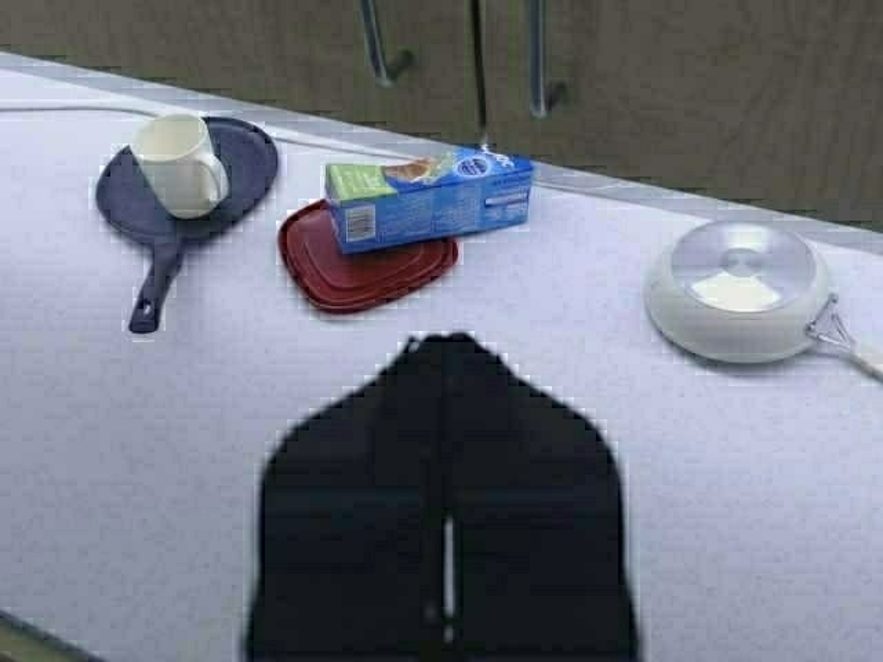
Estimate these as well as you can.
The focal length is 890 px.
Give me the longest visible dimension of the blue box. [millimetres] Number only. 176
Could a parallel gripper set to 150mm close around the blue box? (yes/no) yes
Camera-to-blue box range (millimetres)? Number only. 780
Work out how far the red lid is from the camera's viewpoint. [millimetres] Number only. 789
